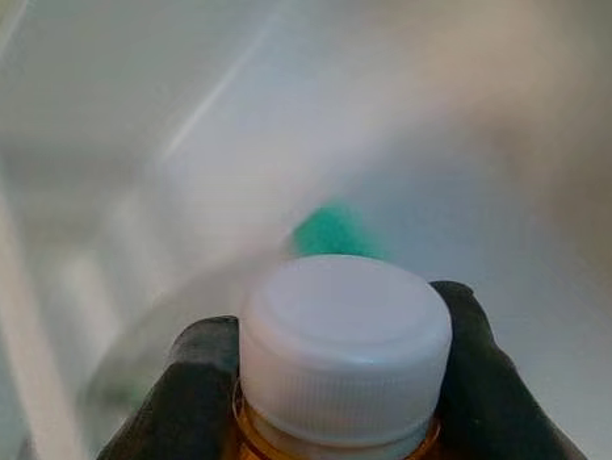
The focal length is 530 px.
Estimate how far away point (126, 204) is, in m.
0.25
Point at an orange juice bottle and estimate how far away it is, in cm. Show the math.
Location: (347, 333)
Edges: (244, 441), (431, 441)
Size in pixels = 431 - 244 = 187 px
True size ≈ 2.4 cm
Distance = focal length · true size / size in pixels = 530 · 2.4 / 187 = 6.8 cm
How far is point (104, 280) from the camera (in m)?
0.25
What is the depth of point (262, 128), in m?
0.21
